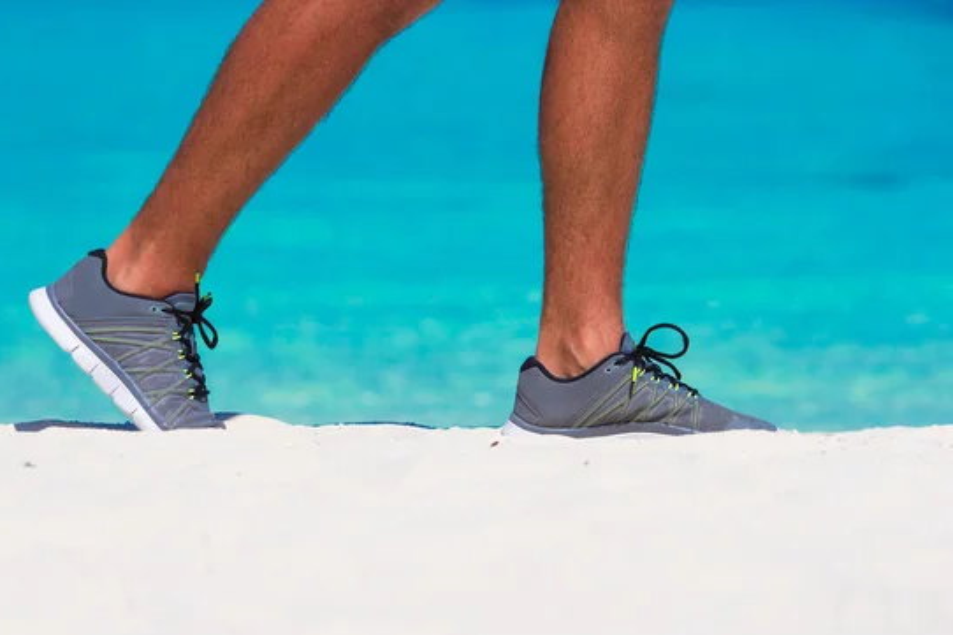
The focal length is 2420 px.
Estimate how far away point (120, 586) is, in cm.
192.9
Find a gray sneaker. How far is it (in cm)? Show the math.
Position in the image: (619, 398)
Opposite edges: (517, 398), (774, 426)
Size in the image = √((774 − 517)² + (426 − 398)²) = 259 px
Real size ≈ 27.5 cm
Distance from the camera = focal length × real size / size in the image = 2420 × 27.5 / 259 = 256.9 cm
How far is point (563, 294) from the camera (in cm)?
253.0
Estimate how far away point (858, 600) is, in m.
1.92
